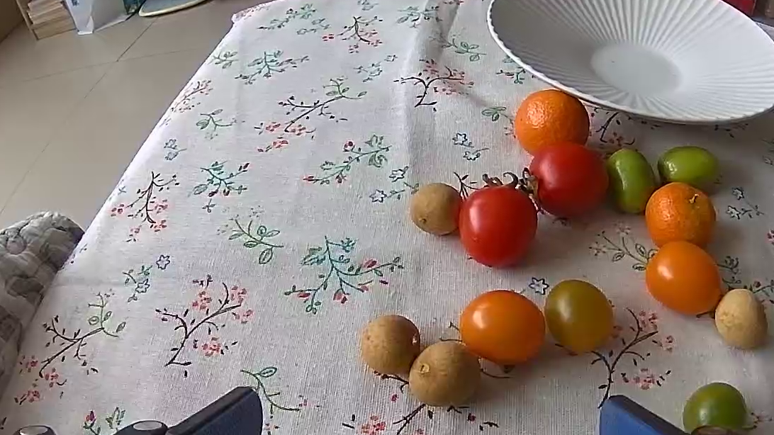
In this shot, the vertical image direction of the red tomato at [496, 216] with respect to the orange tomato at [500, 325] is up.
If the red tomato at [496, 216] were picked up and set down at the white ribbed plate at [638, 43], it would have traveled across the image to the right.
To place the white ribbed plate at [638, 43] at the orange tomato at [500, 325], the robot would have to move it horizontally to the left in the image.
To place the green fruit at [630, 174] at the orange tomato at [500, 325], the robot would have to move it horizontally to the left in the image.
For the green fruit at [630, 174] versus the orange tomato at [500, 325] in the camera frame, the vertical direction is up.
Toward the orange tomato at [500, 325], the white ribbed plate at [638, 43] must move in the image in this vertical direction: down.
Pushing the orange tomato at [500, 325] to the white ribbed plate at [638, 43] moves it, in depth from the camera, farther
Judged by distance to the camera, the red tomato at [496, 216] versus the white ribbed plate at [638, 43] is closer.
